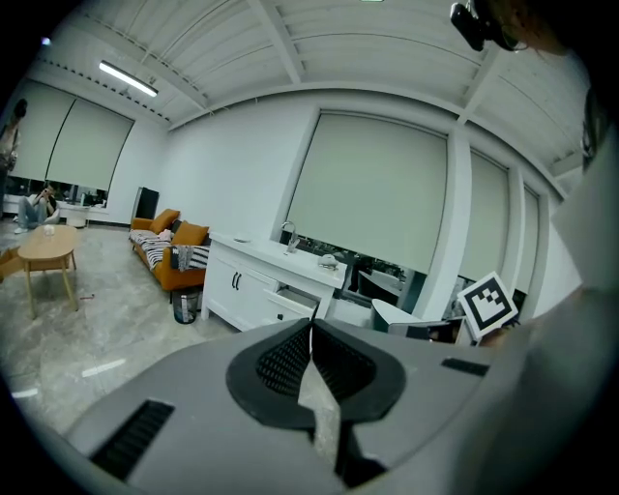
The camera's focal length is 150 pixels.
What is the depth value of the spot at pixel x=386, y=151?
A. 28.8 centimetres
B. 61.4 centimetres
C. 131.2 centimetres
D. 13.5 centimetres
C.
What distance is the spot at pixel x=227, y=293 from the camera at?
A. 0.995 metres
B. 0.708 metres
A.
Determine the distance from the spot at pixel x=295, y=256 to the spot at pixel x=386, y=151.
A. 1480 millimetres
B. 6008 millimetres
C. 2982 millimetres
A.
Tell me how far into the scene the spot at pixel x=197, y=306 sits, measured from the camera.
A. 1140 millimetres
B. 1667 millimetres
A.
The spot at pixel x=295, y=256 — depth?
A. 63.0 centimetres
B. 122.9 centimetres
B.
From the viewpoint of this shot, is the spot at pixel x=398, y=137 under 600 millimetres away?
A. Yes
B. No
B.
